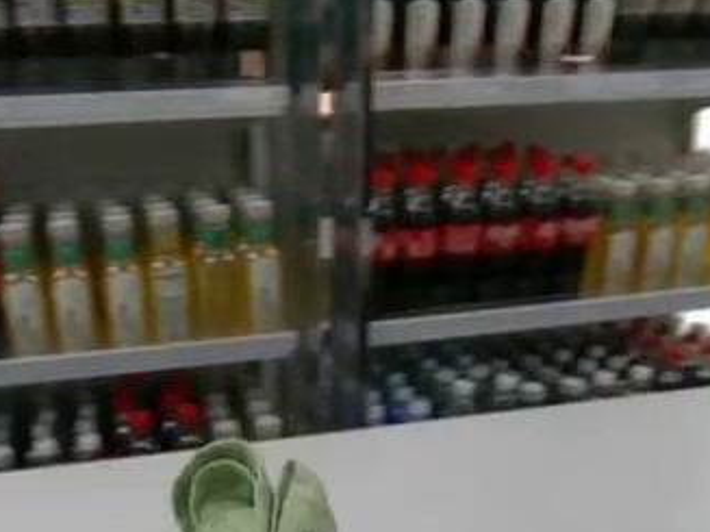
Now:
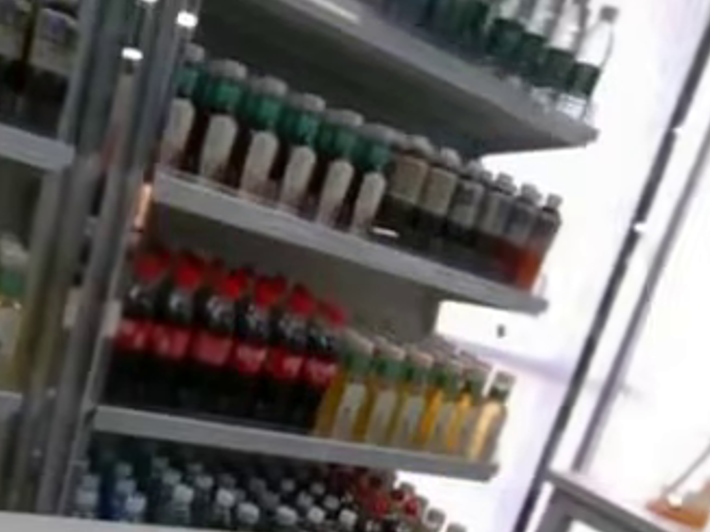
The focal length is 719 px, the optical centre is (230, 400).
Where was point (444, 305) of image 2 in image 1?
[704, 114]
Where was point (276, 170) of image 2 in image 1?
[488, 33]
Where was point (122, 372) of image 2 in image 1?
[379, 286]
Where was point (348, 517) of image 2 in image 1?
[641, 373]
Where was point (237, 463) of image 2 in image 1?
[506, 345]
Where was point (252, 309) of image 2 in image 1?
[493, 186]
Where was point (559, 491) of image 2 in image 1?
out of view
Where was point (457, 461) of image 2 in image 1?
out of view
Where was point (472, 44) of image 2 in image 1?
out of view
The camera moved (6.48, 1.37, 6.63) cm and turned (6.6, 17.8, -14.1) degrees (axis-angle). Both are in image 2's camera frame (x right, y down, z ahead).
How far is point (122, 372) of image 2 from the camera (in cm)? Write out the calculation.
Match in image 1: (379, 286)
Lens distortion: small
Corrected for the turn = (379, 286) rotated by (-6.6, -17.8, 14.1) degrees = (167, 382)
Disparity in x = 167 - 122 = 45 px
Pixels from centre = 167 - 230 = -63 px
Depth = (focal length · move right - pixels from centre · move ahead) / disparity = (719 · 6.48 - (-63) · 6.63) / 45 = (4659.12 - (-417.69)) / 45 = 5076.81 / 45 = 112.8 cm
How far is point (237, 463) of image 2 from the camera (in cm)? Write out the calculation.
Match in image 1: (506, 345)
Lens distortion: small
Corrected for the turn = (506, 345) rotated by (-6.6, -17.8, 14.1) degrees = (267, 467)
Disparity in x = 267 - 237 = 30 px
Pixels from centre = 267 - 230 = 37 px
Depth = (focal length · move right - pixels from centre · move ahead) / disparity = (719 · 6.48 - 37 · 6.63) / 30 = (4659.12 - 245.31) / 30 = 4413.81 / 30 = 147.1 cm
